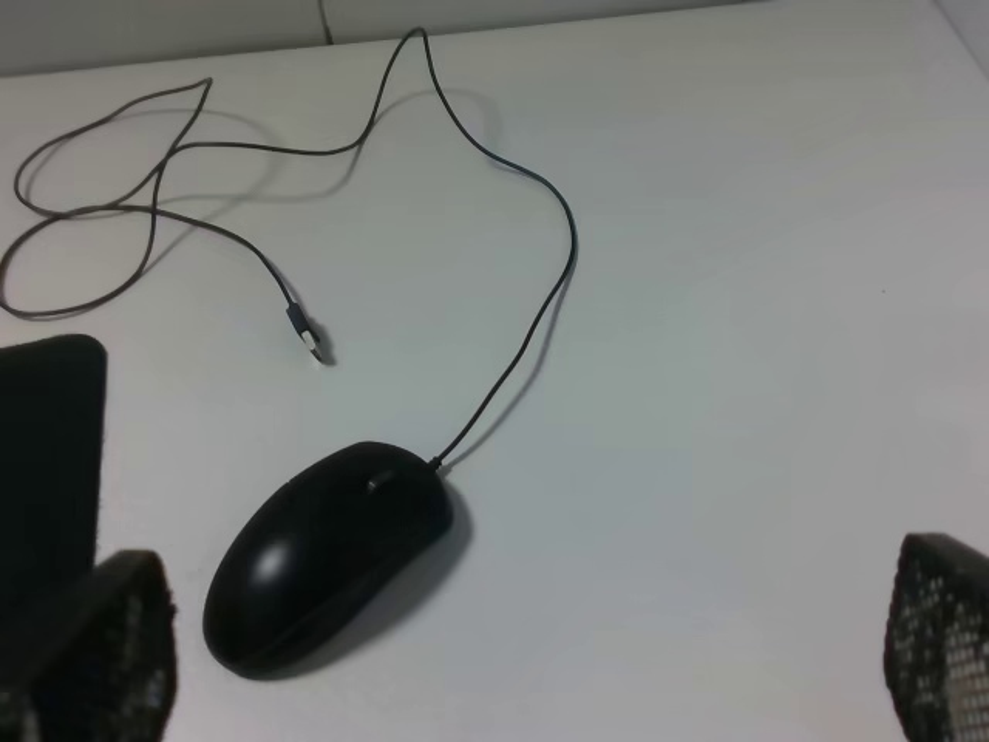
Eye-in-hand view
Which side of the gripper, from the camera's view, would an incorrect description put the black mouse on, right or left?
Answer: Right.
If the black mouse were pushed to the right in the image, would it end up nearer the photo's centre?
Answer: Yes.
